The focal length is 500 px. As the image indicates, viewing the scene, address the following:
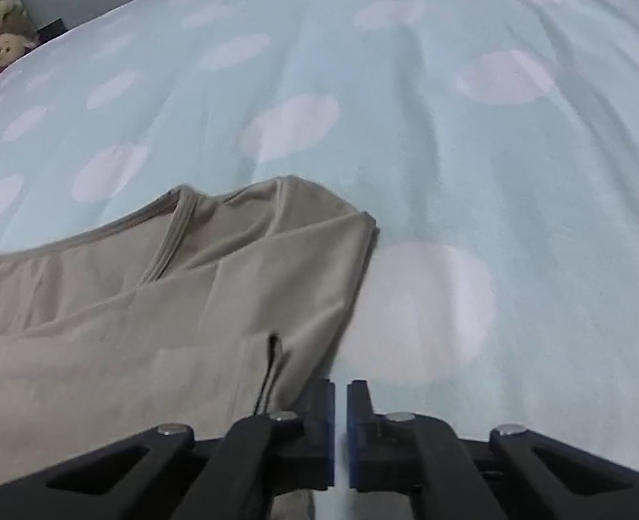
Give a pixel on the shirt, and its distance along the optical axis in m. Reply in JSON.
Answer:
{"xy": [91, 349], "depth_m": 0.224}

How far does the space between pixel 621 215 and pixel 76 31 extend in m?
0.965

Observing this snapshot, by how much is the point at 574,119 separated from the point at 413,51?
133 millimetres

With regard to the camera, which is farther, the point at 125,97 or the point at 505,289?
the point at 125,97

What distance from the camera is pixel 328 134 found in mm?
291

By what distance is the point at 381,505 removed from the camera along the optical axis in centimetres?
13.7

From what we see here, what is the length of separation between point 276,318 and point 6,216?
290 mm

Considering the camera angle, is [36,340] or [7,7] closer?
[36,340]

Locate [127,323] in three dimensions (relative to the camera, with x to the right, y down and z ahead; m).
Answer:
(-0.092, 0.030, 0.228)

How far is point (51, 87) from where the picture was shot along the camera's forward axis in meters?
0.574

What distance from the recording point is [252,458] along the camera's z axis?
78 millimetres

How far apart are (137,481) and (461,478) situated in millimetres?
49

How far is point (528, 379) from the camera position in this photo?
0.546ft

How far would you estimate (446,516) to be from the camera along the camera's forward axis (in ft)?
0.194

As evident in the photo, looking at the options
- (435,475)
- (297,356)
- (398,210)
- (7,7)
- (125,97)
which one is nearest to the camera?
(435,475)

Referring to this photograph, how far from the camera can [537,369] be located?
0.168 metres

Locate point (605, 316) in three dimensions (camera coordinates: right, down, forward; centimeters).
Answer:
(11.0, 2.1, 17.2)

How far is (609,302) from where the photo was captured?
0.175 metres
